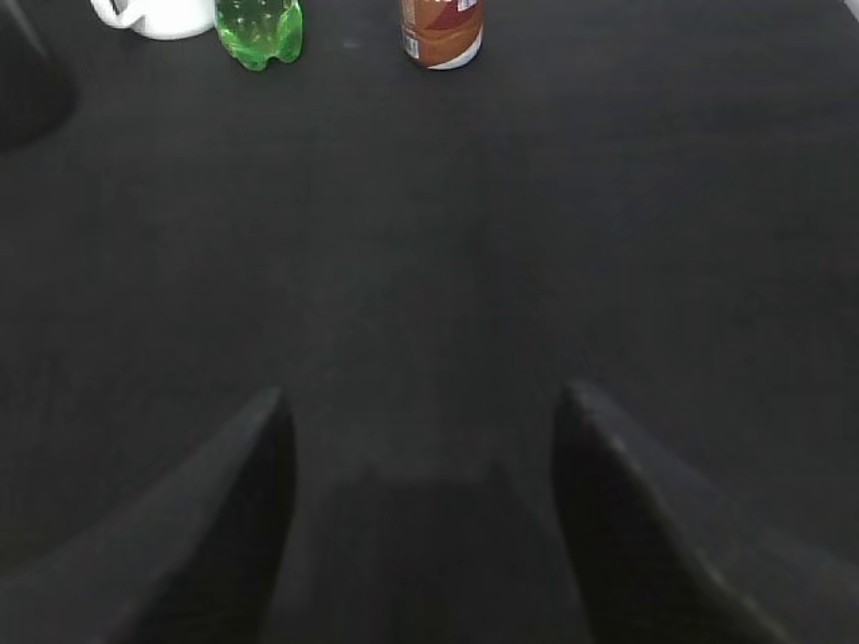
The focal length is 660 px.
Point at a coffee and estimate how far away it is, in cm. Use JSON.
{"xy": [439, 30], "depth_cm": 41.0}
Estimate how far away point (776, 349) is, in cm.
30.4
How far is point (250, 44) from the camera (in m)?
0.448
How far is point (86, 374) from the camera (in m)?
0.331
